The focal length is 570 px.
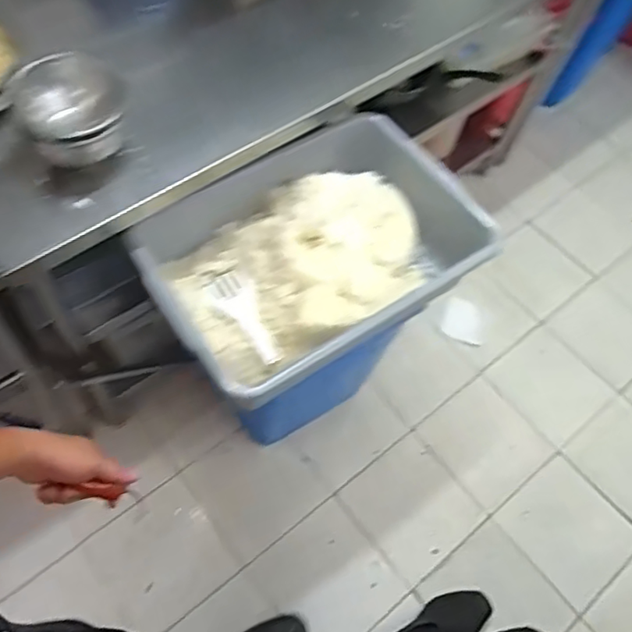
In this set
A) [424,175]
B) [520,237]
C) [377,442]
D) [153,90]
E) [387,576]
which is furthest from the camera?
[520,237]

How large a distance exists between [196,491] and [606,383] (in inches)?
50.68

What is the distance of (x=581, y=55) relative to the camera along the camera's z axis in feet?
7.400

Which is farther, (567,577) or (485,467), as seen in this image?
(485,467)

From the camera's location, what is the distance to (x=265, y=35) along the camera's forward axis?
1220 mm

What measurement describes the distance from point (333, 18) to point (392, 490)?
1.169 m

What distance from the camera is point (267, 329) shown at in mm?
1084

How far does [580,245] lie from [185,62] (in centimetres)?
157.1

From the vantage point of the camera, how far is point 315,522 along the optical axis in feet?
4.968

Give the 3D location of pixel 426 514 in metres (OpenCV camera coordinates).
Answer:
(0.286, 0.521, 1.528)

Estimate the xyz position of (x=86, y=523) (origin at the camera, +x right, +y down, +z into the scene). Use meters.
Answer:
(-0.606, 0.548, 1.453)

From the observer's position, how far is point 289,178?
1151mm

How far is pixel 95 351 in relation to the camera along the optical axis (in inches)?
48.32

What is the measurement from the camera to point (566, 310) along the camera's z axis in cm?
198.4

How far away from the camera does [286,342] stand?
3.511ft

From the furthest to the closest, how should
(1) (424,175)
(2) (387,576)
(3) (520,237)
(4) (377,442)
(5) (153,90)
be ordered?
(3) (520,237) → (4) (377,442) → (2) (387,576) → (1) (424,175) → (5) (153,90)

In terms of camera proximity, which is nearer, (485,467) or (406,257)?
(406,257)

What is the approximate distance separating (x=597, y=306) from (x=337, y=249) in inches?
49.54

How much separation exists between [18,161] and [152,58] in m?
0.337

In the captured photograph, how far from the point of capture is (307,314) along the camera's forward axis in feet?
3.403

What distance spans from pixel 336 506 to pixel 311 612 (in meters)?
0.265

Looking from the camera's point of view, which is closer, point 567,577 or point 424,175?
point 424,175

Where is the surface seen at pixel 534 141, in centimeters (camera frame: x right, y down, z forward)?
(81.2, -65.5, 223.2)
